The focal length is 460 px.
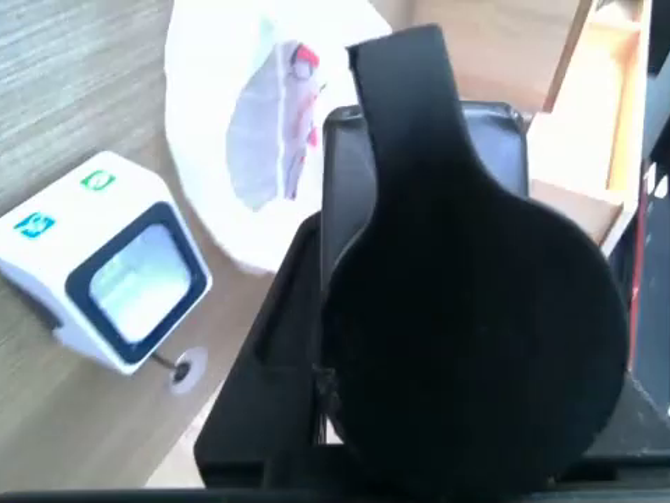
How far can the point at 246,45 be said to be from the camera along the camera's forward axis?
0.391 m

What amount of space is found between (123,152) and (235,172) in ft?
0.403

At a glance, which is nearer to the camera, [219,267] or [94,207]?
[94,207]

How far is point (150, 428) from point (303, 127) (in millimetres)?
360

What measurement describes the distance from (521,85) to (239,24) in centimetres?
50.7

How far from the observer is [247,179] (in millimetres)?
466

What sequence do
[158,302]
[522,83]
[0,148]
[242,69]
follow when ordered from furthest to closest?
[522,83] → [242,69] → [158,302] → [0,148]

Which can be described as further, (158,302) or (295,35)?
(295,35)

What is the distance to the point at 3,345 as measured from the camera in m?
0.305

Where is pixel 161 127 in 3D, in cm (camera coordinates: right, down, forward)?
(-13.2, -9.4, 35.5)

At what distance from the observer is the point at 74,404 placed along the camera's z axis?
37.5 centimetres

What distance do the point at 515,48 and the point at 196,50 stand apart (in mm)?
545

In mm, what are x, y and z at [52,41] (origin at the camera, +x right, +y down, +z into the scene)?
(-158, -118, 264)

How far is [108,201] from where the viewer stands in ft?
0.937

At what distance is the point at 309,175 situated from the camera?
1.804 feet

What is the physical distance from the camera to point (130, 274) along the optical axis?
11.71 inches

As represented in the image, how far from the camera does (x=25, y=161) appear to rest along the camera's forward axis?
0.276 meters

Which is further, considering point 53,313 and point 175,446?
point 175,446

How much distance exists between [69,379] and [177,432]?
0.196 m

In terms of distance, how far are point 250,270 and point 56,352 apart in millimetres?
233

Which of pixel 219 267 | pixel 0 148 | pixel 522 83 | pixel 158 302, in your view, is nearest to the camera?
pixel 0 148

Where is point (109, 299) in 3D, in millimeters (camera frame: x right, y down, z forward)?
(-139, 30, 290)

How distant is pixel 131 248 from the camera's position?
29.3 cm
